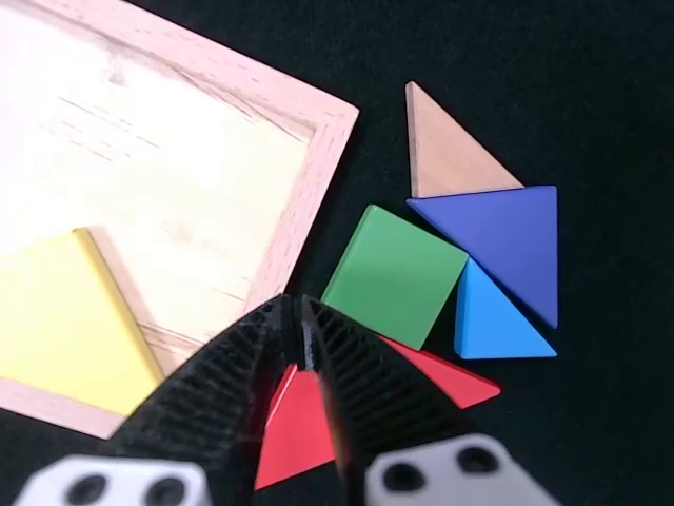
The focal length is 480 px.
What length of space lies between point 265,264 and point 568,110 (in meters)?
0.11

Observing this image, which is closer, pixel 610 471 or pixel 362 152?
pixel 362 152

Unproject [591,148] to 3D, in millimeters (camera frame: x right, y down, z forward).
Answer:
(89, -33, 164)

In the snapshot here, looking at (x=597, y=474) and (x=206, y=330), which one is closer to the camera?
(x=206, y=330)

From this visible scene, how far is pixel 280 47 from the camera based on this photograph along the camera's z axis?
0.484ft

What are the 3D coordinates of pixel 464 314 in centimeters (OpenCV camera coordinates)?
(4.5, 2.3, 16.1)

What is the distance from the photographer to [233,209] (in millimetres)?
150

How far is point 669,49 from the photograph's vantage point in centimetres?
16.2

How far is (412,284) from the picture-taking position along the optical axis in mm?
156

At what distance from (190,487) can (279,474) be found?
9.7 centimetres

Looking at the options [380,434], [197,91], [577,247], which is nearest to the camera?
[380,434]

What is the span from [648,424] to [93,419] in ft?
0.65

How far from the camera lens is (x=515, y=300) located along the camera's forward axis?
0.544 ft

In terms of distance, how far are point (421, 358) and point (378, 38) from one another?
0.343ft

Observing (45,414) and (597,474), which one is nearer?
(45,414)

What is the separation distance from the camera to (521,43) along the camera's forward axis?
0.16 m

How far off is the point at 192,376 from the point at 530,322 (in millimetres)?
120

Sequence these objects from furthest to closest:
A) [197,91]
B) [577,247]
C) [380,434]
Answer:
1. [577,247]
2. [197,91]
3. [380,434]

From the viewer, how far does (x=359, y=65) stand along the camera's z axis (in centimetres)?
15.1

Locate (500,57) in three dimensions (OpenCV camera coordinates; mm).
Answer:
(55, -61, 156)

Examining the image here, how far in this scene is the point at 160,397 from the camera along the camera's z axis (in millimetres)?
94

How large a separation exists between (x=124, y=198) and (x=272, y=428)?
86 mm

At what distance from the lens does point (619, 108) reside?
16.3 cm
